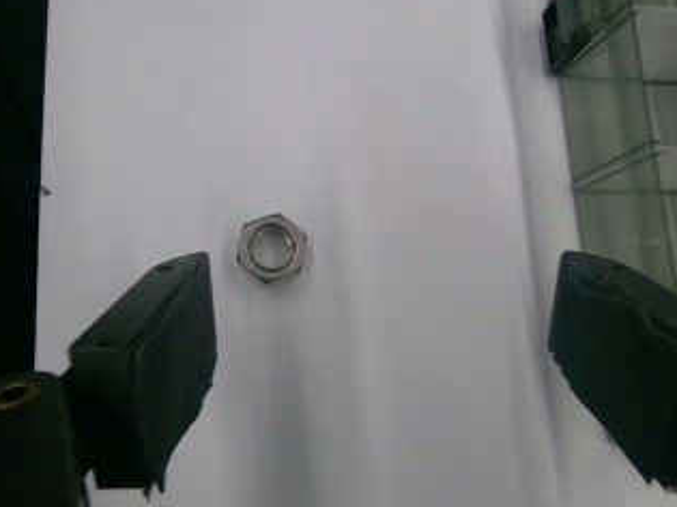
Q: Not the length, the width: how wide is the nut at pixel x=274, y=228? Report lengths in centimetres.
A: 2.3 centimetres
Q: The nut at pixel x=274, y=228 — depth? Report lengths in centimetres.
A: 15.4 centimetres
